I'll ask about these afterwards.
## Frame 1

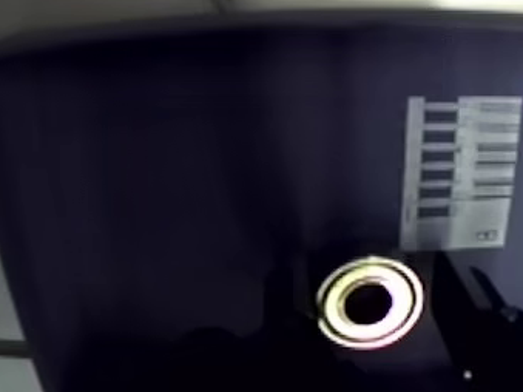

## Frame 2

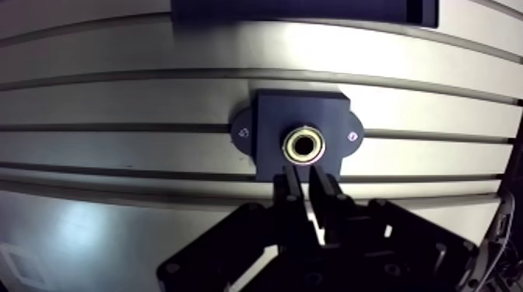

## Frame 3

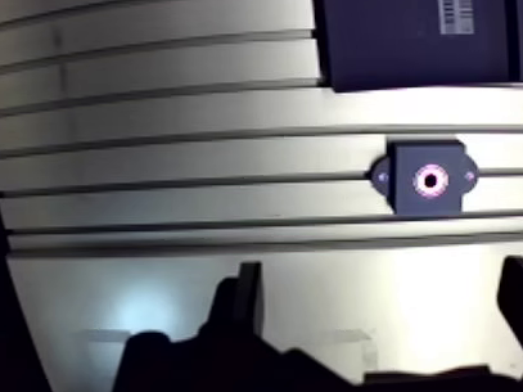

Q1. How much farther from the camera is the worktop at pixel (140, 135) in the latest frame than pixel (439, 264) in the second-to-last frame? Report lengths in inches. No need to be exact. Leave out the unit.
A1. 17

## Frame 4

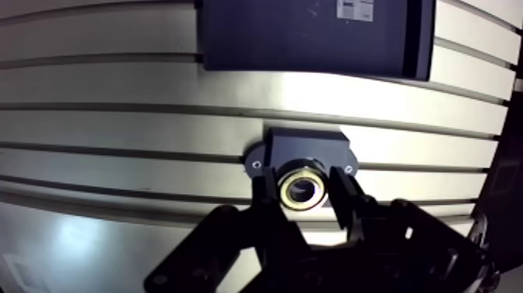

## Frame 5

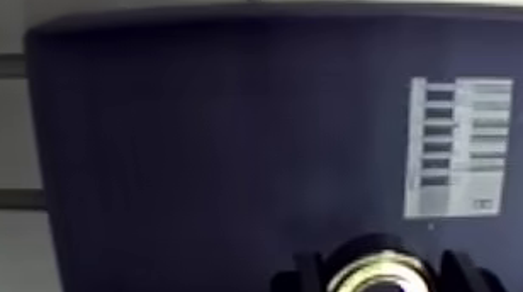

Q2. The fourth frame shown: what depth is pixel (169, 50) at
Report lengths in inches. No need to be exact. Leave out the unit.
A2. 10

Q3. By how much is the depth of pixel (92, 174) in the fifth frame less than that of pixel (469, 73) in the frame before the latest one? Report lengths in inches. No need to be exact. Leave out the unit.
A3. 2

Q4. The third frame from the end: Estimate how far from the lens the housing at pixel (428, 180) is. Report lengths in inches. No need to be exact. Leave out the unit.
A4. 19

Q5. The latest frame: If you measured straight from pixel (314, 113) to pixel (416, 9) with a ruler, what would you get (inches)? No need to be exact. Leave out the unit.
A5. 2

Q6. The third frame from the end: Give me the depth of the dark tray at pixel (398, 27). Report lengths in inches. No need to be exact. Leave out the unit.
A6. 18

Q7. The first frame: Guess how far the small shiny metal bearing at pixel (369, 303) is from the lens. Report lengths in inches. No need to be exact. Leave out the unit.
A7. 7

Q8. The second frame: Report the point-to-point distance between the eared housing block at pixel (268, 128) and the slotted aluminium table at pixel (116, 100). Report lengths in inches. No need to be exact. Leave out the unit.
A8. 6

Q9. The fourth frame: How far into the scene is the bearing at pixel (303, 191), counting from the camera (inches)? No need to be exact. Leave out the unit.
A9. 7

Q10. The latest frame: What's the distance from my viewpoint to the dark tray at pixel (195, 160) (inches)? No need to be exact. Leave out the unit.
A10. 9

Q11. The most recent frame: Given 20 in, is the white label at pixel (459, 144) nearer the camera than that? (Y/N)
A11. Y

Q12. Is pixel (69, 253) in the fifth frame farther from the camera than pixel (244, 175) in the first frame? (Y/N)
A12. Y

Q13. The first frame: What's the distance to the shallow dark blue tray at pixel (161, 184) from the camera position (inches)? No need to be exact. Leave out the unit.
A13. 7

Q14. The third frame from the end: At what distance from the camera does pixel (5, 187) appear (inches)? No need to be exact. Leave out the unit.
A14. 22

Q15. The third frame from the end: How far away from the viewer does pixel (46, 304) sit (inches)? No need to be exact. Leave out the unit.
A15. 23

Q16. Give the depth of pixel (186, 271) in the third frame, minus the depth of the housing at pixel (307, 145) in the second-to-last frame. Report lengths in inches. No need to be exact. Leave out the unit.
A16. 11

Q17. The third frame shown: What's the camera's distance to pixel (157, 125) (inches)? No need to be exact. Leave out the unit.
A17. 20

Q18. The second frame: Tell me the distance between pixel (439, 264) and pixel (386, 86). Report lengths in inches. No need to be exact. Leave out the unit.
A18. 7

